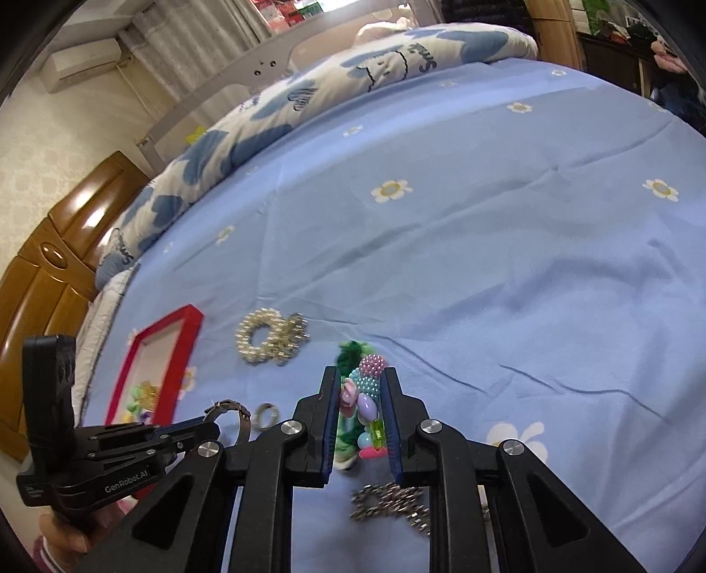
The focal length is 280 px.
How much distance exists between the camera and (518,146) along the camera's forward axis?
27.0 cm

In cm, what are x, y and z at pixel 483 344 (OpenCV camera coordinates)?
(8.1, 3.5, 15.5)

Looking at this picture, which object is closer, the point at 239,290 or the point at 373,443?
the point at 373,443

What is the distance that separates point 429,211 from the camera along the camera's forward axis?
26.0 centimetres

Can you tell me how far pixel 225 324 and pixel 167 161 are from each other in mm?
1746

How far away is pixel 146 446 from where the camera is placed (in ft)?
0.375

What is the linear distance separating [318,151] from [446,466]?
0.587m

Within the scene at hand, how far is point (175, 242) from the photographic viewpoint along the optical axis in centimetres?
65.2

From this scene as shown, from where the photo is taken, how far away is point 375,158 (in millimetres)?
390

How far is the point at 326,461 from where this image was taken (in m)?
0.064

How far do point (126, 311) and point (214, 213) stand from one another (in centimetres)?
38.0

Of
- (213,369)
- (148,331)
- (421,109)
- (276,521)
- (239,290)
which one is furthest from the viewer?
(421,109)

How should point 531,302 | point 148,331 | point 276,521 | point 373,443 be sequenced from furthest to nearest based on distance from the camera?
point 148,331
point 531,302
point 373,443
point 276,521

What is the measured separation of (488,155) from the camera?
11.09 inches

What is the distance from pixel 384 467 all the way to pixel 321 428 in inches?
3.48

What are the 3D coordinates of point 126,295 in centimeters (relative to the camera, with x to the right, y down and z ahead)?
(-73.5, 1.4, 66.9)

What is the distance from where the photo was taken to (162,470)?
110 mm

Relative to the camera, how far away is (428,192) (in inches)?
11.11

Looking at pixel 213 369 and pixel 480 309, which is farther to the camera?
pixel 213 369

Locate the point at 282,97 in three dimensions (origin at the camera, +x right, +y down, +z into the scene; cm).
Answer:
(-22.4, -60.6, 70.4)

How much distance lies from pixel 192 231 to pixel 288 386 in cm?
60.7

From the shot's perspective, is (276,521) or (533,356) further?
(533,356)

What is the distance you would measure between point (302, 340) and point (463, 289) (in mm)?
136
